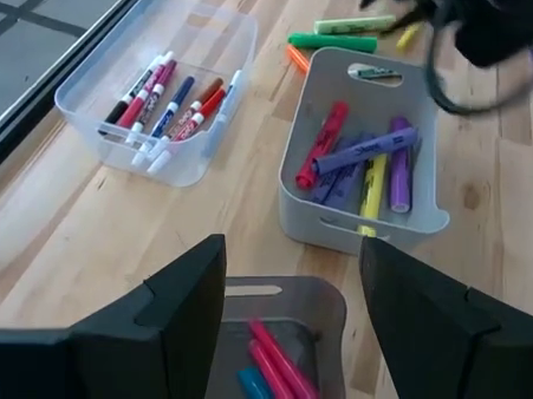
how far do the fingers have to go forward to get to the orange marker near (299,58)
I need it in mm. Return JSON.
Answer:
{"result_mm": 436}
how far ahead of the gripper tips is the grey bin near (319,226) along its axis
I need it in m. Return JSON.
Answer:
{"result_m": 0.200}
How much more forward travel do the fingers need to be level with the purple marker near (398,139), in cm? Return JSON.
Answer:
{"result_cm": 29.9}
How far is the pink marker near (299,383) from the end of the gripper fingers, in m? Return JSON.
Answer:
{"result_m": 0.222}
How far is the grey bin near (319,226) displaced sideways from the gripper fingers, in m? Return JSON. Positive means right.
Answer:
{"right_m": 0.035}
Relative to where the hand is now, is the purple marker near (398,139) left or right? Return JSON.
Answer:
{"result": "right"}
